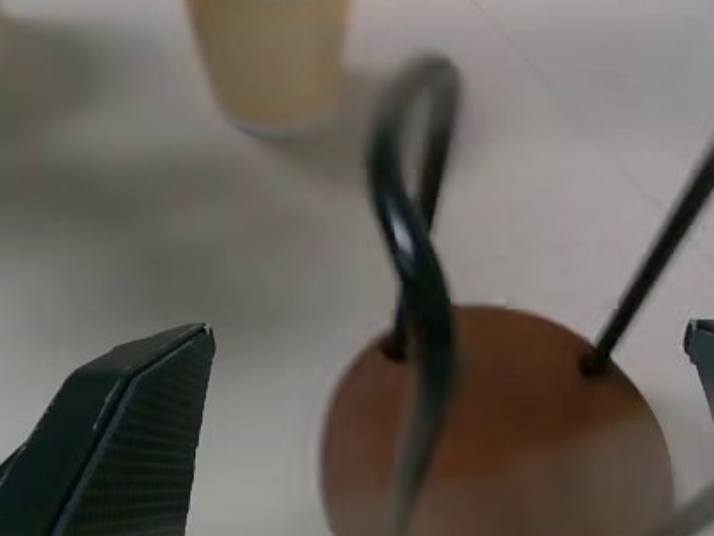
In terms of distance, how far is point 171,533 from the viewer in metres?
0.084

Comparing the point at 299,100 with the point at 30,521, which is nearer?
the point at 30,521

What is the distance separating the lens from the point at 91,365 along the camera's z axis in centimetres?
8.1

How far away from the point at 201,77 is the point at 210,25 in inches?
2.21

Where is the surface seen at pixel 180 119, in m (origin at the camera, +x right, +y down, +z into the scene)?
(-0.074, -0.063, 0.295)

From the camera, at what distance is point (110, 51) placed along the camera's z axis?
31.7cm

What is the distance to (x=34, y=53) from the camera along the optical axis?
0.313 meters

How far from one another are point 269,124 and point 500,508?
176 millimetres

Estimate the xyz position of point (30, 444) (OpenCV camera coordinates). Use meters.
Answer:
(-0.032, 0.017, 0.068)

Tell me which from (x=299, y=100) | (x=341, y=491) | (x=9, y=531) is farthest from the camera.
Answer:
(x=299, y=100)

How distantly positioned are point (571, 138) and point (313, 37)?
0.124 meters

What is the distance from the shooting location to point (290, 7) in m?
0.241

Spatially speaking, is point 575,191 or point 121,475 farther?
point 575,191

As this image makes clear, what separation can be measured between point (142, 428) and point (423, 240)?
0.051m

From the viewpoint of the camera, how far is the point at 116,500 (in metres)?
0.069

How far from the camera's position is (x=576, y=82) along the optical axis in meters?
0.327

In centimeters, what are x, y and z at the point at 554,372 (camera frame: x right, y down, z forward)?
(6.4, 3.4, 22.0)

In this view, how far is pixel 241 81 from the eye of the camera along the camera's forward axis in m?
0.273

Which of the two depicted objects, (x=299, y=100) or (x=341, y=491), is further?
(x=299, y=100)

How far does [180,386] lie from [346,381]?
13.4 cm

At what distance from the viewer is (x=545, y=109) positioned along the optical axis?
0.313 m

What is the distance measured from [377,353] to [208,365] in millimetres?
128

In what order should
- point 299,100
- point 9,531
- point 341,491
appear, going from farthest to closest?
point 299,100 > point 341,491 > point 9,531
